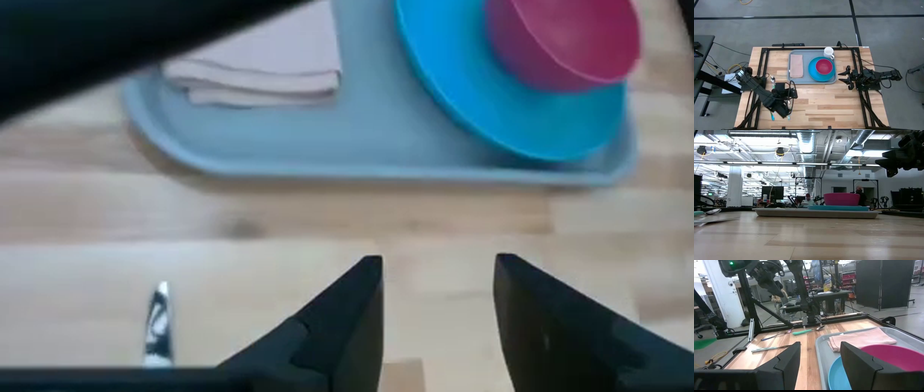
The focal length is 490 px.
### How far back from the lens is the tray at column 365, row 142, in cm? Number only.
39.0

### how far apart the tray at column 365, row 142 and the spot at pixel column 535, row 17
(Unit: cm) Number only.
20.8

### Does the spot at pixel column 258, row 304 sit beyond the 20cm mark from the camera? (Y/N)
Y

